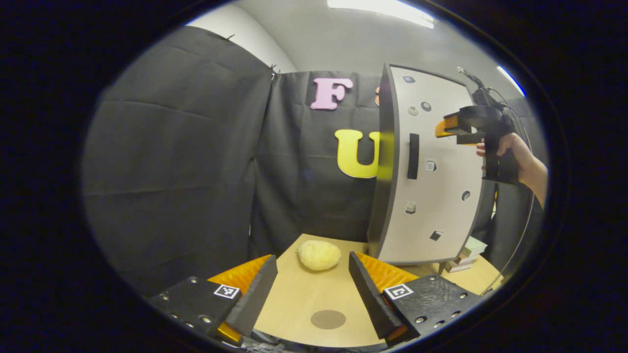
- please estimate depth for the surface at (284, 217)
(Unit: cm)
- 104.8 cm
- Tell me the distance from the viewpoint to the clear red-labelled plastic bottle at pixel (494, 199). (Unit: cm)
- clear red-labelled plastic bottle not found
